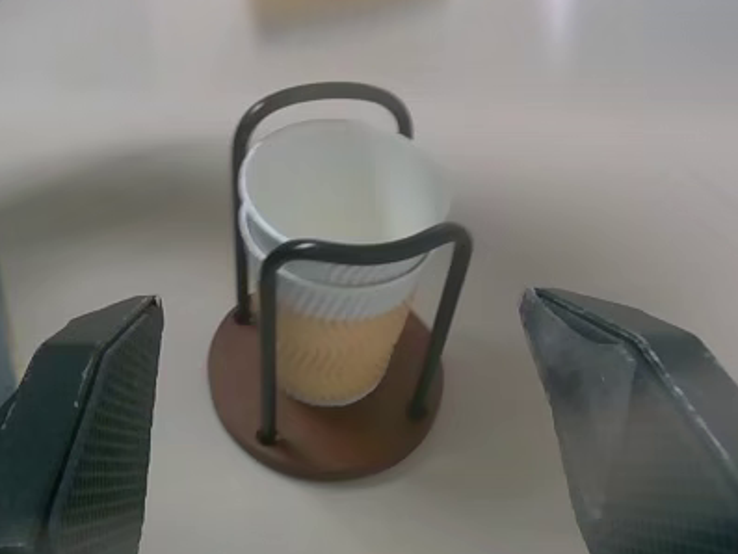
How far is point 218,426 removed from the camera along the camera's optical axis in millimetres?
306

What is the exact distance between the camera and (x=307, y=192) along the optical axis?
10.20 inches

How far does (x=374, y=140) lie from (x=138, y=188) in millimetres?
184

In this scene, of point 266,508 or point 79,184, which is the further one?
point 79,184

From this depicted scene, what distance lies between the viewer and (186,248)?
36.9cm

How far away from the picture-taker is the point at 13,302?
0.335 metres

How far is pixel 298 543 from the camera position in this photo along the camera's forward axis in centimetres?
27.9

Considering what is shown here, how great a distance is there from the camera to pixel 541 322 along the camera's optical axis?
10.0 centimetres

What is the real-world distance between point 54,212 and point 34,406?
34.3 cm

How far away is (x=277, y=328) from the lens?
26.6cm

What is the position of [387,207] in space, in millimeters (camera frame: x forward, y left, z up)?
(263, -6, 25)

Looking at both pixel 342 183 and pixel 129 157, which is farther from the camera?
pixel 129 157

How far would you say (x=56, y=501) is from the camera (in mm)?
60

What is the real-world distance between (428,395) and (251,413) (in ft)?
0.251

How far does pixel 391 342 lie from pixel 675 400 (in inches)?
8.67

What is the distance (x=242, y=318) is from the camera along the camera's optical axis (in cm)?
33.3

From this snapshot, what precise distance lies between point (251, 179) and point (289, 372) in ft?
0.279

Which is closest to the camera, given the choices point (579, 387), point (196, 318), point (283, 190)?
point (579, 387)

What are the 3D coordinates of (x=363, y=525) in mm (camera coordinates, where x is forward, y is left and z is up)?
(288, 2, -96)

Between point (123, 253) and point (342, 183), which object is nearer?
point (342, 183)

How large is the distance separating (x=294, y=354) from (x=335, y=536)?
0.071 m

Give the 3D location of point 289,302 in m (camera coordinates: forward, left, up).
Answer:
(0.255, 0.028, -0.009)

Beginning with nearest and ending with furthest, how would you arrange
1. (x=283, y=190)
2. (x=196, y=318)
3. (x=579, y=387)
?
(x=579, y=387) < (x=283, y=190) < (x=196, y=318)
